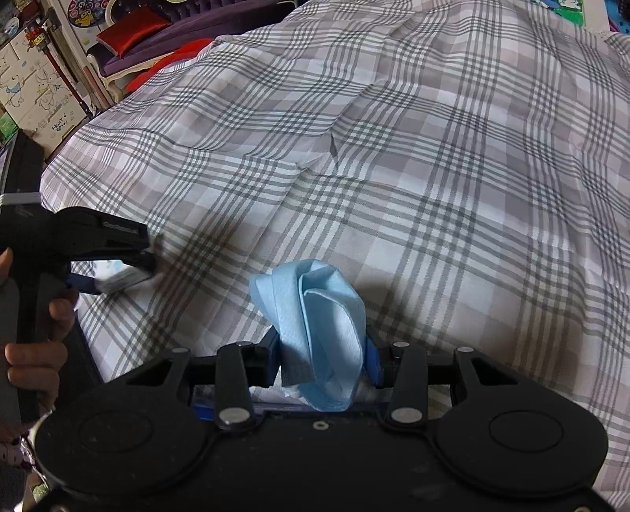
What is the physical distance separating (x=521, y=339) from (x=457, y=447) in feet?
0.530

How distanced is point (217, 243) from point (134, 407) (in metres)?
0.209

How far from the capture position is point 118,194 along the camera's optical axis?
0.305m

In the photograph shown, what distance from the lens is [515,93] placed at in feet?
0.872

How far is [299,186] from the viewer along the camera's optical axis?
0.254 m

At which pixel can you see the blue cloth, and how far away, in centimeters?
(315,315), 12.4 centimeters

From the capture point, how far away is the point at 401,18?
371mm

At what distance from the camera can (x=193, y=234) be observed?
0.856 ft

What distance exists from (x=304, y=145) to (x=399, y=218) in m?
0.133

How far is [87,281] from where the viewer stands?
22.2 cm

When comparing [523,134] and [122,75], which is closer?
[523,134]

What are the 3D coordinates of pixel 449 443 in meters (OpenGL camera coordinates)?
(0.025, -0.035, -0.045)

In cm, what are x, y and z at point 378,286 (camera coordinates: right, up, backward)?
(3.8, -1.8, -19.8)

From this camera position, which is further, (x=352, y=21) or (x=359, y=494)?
(x=352, y=21)

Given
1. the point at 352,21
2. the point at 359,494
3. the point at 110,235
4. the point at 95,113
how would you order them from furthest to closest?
the point at 95,113 → the point at 352,21 → the point at 110,235 → the point at 359,494

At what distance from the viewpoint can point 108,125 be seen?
421 mm

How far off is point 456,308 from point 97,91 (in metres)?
2.565

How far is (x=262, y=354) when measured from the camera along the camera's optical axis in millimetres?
100
